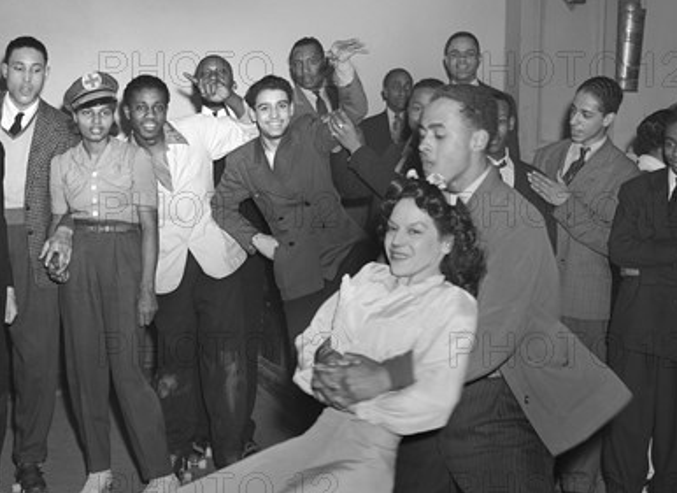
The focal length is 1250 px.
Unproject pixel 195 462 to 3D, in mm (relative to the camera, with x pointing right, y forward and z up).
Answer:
(-647, 5611, -977)

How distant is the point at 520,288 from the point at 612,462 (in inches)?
74.1

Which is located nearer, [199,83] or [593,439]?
[593,439]

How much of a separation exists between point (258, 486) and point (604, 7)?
533cm

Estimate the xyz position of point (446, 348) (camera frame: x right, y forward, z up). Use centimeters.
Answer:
(26, 305, -25)

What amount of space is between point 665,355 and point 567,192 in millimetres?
715

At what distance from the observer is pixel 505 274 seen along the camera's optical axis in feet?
10.6

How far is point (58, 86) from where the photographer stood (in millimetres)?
7457

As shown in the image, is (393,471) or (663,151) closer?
(393,471)

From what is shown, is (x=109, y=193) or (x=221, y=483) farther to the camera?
(x=109, y=193)

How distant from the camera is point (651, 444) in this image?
197 inches

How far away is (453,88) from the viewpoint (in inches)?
132

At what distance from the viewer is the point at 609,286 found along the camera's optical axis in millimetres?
4949

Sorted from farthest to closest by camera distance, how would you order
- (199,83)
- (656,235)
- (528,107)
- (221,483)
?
(528,107), (199,83), (656,235), (221,483)

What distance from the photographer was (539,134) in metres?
7.57

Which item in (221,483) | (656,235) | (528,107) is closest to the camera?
(221,483)

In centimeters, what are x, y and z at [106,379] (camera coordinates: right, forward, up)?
(-93, 493, -53)

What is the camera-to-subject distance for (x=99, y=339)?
4872mm

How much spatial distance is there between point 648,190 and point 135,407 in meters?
2.13

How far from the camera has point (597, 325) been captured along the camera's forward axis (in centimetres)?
494

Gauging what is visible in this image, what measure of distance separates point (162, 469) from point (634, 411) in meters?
1.84

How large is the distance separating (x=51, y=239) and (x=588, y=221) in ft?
6.78

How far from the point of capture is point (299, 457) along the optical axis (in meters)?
3.09
